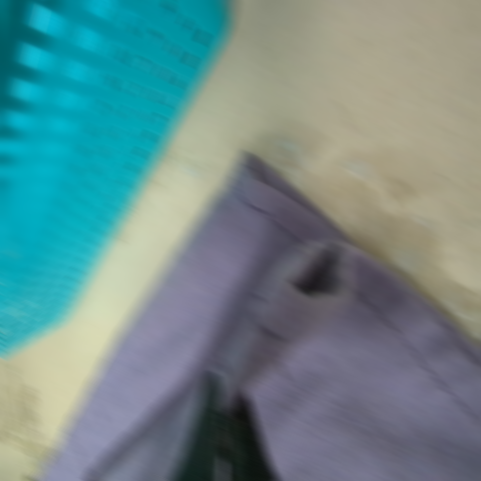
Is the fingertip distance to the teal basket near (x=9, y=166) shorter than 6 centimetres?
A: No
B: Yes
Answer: A
